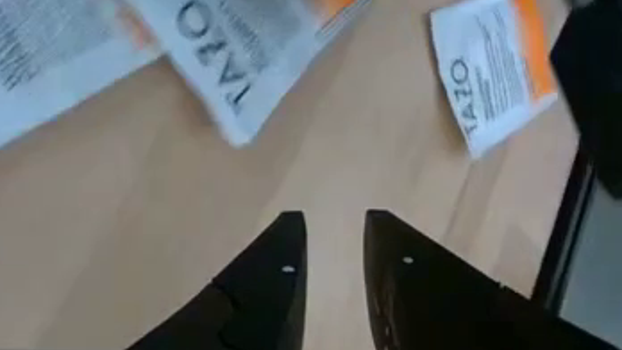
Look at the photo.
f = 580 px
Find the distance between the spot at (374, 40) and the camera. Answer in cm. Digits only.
22.2
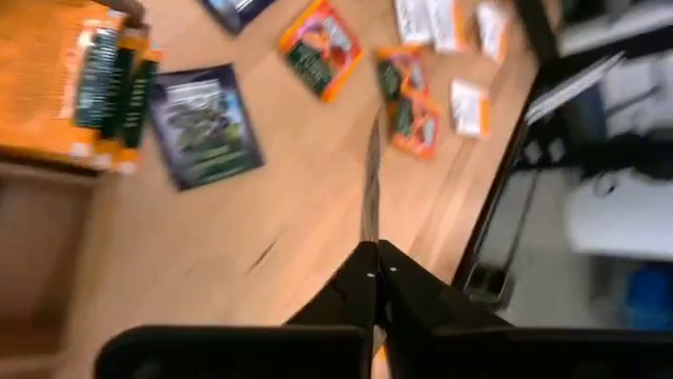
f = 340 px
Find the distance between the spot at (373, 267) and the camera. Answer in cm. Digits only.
8.0
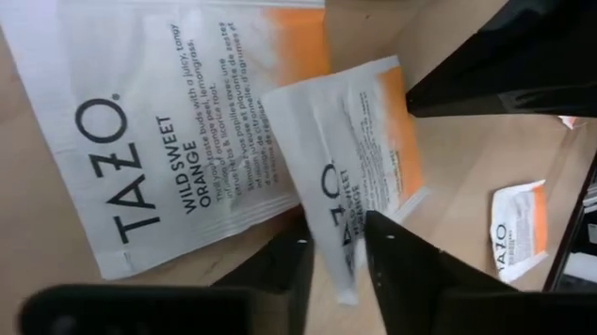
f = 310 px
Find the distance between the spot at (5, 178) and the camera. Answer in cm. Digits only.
6.0
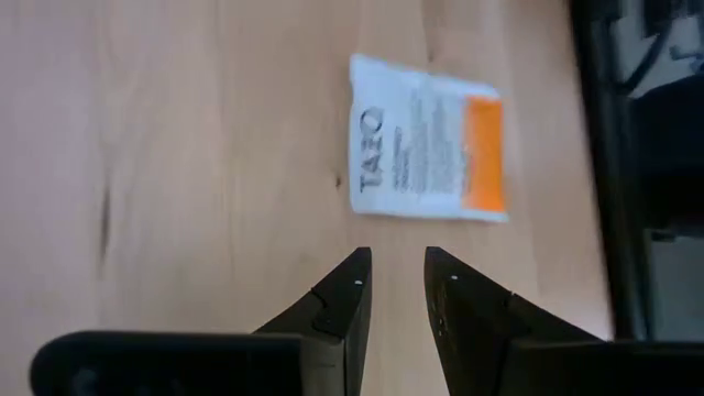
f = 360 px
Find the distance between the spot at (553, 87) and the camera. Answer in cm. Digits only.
19.0
